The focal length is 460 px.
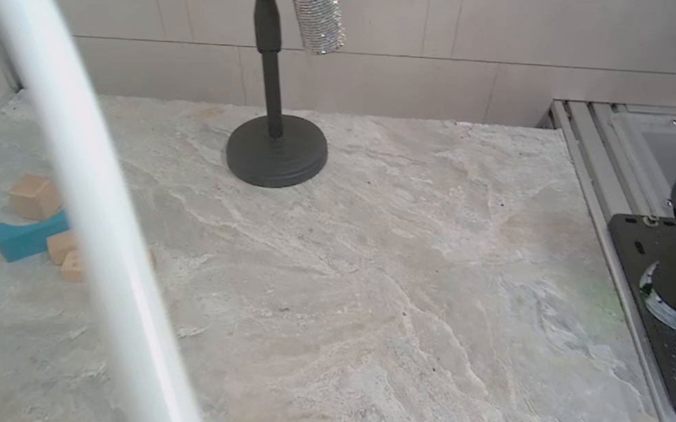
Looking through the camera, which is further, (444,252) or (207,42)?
(207,42)

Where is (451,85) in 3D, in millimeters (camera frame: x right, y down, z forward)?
(150, -151, 646)

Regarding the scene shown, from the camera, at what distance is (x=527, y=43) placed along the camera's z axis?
1.988 feet

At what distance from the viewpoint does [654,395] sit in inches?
13.19

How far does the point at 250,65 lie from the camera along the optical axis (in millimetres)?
653

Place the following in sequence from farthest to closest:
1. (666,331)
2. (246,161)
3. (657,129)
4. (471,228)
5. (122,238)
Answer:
(657,129), (246,161), (471,228), (666,331), (122,238)

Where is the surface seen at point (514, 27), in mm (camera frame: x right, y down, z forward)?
(211, -201, 596)

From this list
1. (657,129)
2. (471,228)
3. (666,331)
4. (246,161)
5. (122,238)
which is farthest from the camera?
(657,129)

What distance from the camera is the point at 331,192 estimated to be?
19.53 inches

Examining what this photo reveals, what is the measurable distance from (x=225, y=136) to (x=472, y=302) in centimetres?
34.1

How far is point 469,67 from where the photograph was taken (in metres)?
0.63

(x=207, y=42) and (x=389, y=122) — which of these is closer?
(x=389, y=122)

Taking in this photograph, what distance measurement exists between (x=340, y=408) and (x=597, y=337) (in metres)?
0.22

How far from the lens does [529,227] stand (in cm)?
46.4

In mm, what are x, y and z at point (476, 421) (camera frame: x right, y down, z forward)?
(99, 143, 316)

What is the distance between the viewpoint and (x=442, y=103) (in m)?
0.66

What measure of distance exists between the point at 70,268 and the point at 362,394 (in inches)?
10.69

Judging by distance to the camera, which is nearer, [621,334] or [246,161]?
[621,334]

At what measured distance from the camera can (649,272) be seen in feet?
1.33

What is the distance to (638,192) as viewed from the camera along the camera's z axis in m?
0.51

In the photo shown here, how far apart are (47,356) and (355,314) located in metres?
0.24

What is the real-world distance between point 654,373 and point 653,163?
278 millimetres

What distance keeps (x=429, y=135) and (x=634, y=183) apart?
22.9 cm
